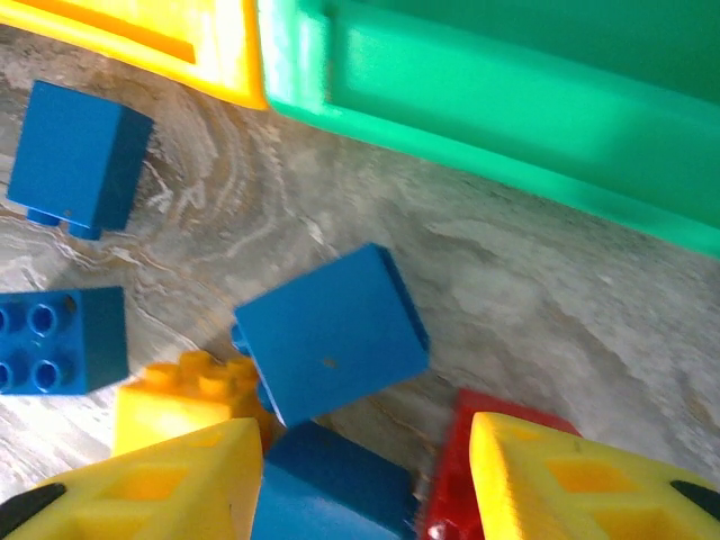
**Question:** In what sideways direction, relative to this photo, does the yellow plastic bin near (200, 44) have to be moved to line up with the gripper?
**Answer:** right

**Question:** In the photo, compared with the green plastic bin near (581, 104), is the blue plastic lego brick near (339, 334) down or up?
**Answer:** down

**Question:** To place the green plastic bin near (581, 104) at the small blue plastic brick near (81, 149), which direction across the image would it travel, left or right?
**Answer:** left

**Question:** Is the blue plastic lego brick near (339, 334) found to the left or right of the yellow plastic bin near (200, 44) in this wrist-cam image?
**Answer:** right

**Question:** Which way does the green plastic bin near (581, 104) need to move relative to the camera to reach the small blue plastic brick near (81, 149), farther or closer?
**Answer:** farther

